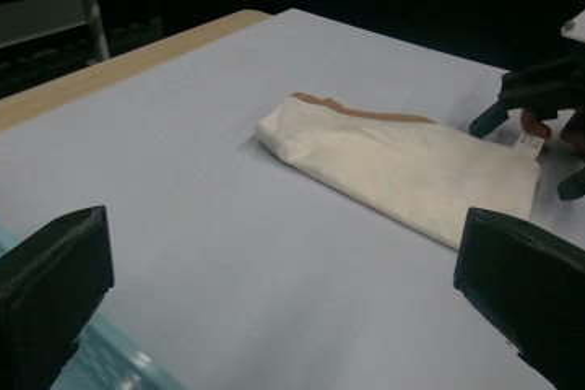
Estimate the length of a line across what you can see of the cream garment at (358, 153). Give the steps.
Physical size ≈ 23.3 cm
Edge pixels: (262, 120), (529, 214)
Size in pixels = √((529 - 262)² + (214 - 120)²) = 283 px
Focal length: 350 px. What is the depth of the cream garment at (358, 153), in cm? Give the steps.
Depth = focal length · physical size / size in pixels = 350 · 23.3 / 283 = 28.8 cm
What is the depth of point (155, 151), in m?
0.329
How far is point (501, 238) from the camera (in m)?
0.072
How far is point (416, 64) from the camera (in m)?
0.502
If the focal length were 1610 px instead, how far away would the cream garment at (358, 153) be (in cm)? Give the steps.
Depth = focal length · physical size / size in pixels = 1610 · 23.3 / 283 = 132.6 cm
